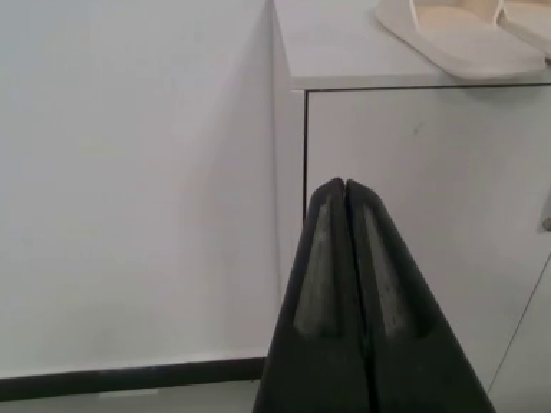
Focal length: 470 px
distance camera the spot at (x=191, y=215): 0.627 metres.
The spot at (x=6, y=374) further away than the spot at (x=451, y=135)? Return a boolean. True
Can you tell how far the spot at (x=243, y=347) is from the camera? 0.813 metres.
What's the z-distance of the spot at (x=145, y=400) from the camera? 0.833 metres.
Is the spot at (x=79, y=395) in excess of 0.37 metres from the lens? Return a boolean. True
